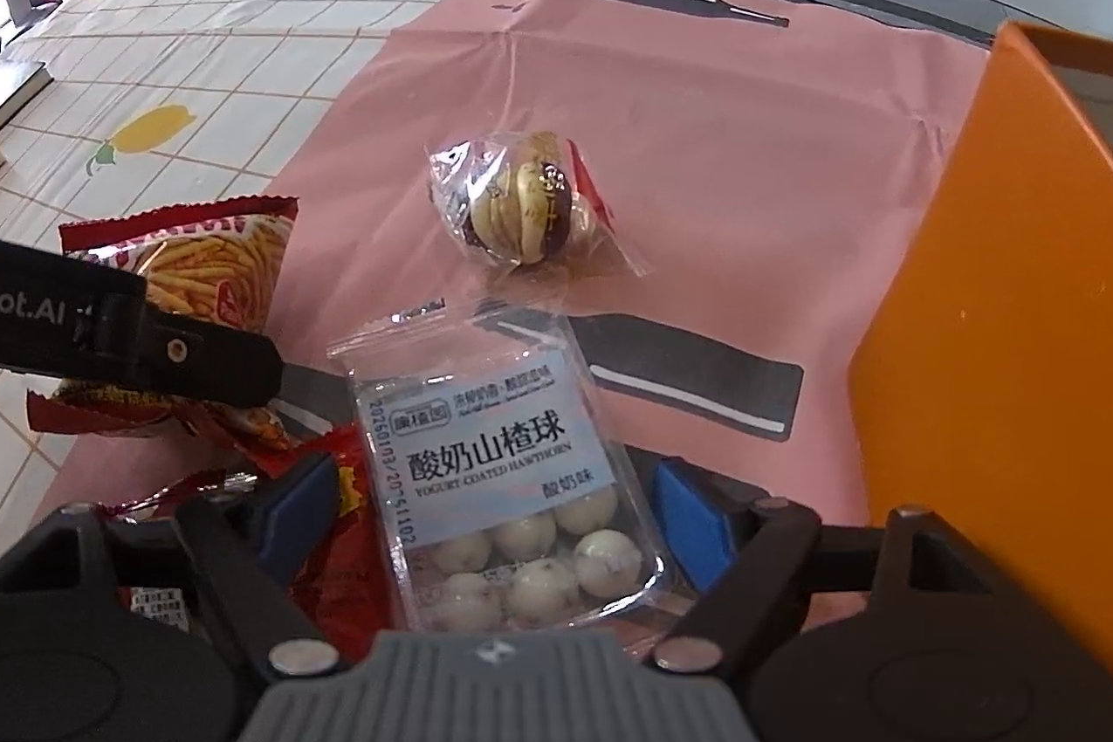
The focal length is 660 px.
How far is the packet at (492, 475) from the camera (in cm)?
14.2
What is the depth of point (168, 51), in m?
0.348
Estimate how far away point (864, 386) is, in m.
0.155
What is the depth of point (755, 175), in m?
0.217
